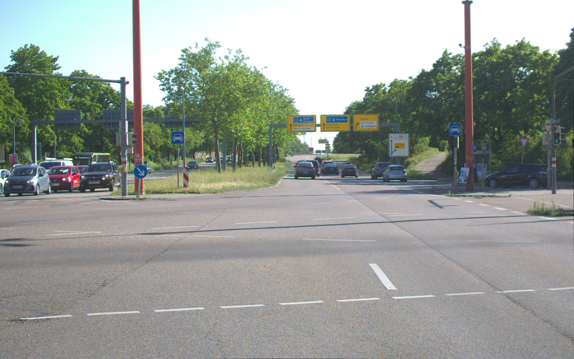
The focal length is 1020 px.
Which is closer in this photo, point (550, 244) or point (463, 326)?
point (463, 326)

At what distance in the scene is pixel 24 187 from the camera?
165 ft

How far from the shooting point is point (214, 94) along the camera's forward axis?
7867 cm

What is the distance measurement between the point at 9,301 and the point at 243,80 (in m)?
68.9

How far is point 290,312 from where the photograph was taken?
422 inches

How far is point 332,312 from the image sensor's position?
1082 centimetres

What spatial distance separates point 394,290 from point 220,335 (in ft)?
12.0

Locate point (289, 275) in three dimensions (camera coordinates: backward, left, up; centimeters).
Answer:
(-1417, -6, -136)

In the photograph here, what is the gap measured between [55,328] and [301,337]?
2392 millimetres

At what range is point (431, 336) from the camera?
369 inches

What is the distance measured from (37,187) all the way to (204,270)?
37592 millimetres

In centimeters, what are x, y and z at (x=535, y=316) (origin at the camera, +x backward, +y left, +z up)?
(-1063, -260, -145)

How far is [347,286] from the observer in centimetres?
1295

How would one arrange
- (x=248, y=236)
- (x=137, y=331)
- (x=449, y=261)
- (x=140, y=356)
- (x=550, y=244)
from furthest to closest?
(x=248, y=236) > (x=550, y=244) > (x=449, y=261) > (x=137, y=331) > (x=140, y=356)

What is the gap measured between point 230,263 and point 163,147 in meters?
28.2

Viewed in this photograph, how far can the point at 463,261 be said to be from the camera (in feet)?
52.8

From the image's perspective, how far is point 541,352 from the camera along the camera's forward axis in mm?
8517

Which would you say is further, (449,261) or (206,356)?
(449,261)

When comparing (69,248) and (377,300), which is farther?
(69,248)

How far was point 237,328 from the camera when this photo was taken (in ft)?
32.1

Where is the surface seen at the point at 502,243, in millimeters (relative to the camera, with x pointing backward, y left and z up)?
(-19623, -4161, -1275)

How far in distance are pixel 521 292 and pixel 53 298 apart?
5.59 m

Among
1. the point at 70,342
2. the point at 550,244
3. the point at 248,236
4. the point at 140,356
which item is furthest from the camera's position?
the point at 248,236
